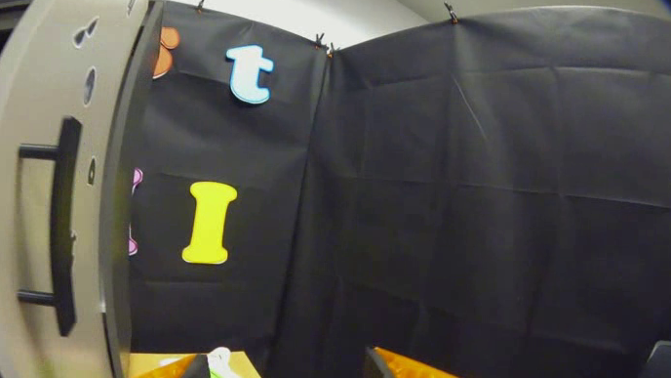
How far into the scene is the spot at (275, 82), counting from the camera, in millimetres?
It's about 1037 mm away.

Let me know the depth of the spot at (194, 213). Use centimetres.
It's 87.3 cm away.

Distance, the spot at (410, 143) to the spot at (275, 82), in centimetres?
About 53.1 cm.

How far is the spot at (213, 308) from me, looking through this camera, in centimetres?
It's 91.5 cm away.

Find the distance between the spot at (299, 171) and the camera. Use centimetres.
Around 111.3 cm.

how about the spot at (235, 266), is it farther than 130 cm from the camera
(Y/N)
N.

